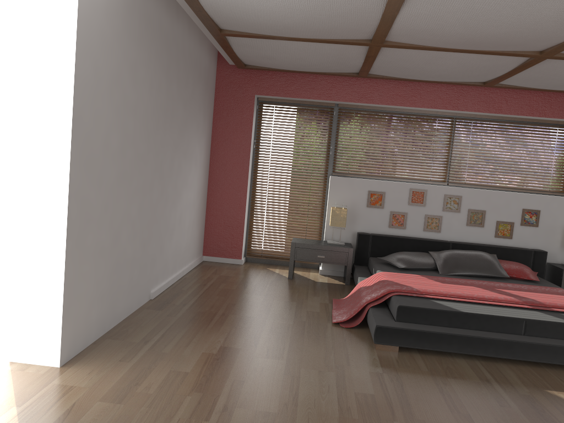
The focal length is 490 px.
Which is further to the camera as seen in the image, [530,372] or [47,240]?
[530,372]

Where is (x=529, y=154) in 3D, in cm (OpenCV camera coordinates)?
(299, -69, 592)

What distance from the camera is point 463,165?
600 cm

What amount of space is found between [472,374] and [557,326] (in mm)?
837

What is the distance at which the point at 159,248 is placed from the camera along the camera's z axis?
439 cm

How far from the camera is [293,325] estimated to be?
12.8ft

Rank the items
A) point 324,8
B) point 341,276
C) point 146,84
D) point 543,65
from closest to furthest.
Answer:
point 324,8 → point 146,84 → point 543,65 → point 341,276

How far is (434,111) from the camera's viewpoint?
5953 mm

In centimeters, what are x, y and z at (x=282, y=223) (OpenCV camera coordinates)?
(0, 15, 622)

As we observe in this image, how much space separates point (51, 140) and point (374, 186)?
3.94 metres

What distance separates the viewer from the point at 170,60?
4212 millimetres

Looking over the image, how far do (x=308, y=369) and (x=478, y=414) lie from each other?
100 centimetres

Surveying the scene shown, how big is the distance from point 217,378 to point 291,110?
4.01m

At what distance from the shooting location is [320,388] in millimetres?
2815

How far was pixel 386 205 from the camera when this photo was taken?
5837mm

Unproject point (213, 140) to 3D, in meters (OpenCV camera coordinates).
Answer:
(-0.84, -0.87, 6.03)

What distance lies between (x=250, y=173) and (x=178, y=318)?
9.02 feet

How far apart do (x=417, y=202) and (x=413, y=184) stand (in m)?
0.21

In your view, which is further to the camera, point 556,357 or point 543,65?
point 543,65

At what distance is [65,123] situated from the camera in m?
2.67

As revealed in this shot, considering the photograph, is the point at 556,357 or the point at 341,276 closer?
the point at 556,357

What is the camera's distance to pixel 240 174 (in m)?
6.04

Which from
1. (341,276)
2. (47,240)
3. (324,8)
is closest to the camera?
(47,240)
